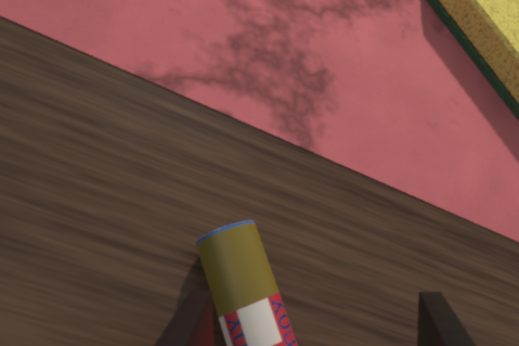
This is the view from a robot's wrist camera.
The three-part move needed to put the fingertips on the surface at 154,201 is 0.058 m to the left, 0.015 m up and 0.057 m forward.
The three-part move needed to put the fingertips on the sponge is 0.109 m to the right, 0.085 m up and 0.159 m forward.
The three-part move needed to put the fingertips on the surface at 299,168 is 0.007 m to the left, 0.021 m up and 0.088 m forward.
